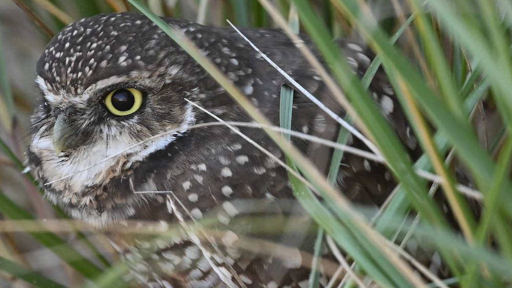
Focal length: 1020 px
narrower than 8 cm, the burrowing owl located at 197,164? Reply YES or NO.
NO
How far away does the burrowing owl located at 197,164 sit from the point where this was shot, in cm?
33.0 cm
